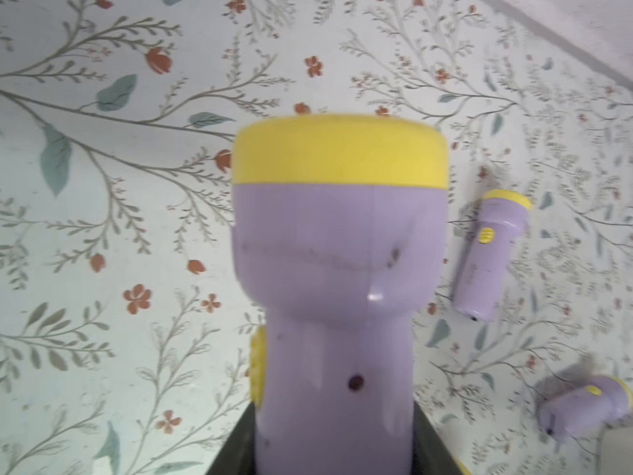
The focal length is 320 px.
What's the biggest dimension of the lilac flashlight at pixel x=505, y=206?
=> 12.2 centimetres.
Report the depth value at the lilac flashlight at pixel x=505, y=206.
=> 31.5 centimetres.
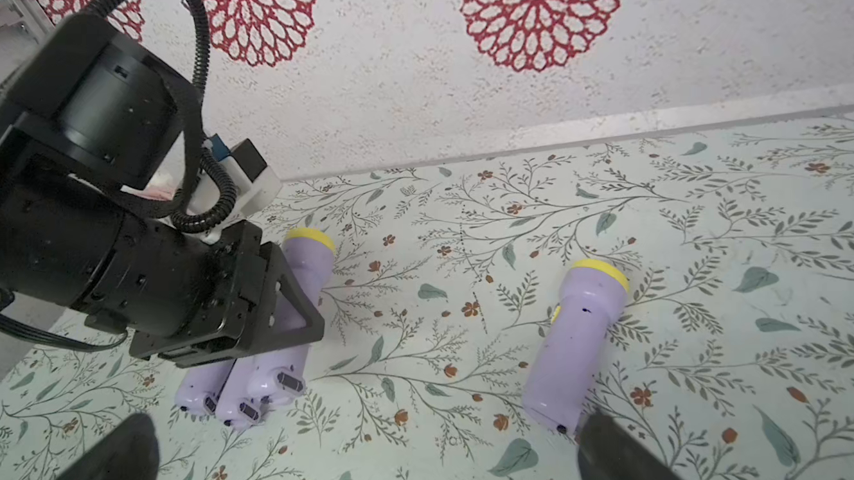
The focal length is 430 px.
What's the biggest dimension of the purple flashlight at pixel x=595, y=282?
=> 12.4 centimetres.
Report the depth value at the purple flashlight at pixel x=595, y=282.
=> 33.0 centimetres.
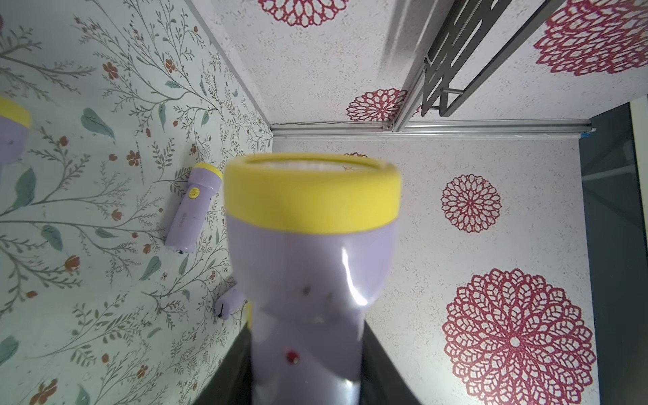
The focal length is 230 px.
Report the depth value at the purple flashlight at pixel x=206, y=178.
=> 32.1 centimetres.
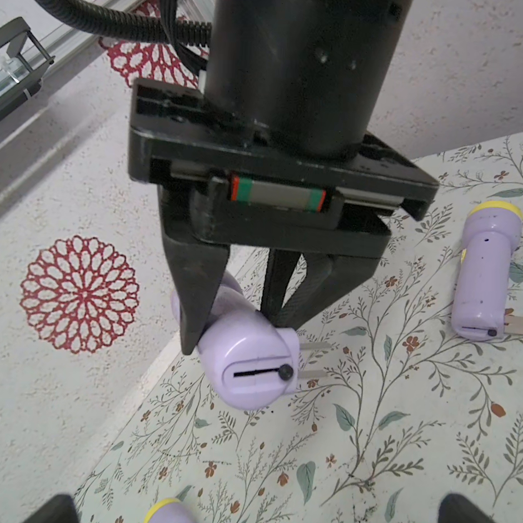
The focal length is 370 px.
Report the depth value at the purple flashlight at pixel x=495, y=219.
=> 33.3 centimetres.
